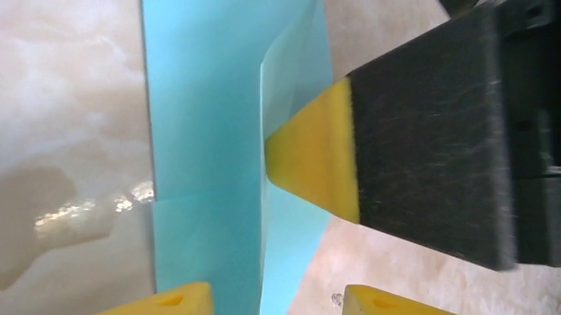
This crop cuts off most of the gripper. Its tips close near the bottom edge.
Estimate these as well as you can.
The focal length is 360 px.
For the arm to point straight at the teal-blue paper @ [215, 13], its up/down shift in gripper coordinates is 6 centimeters up.
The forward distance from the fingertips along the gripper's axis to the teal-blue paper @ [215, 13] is 9 centimeters.
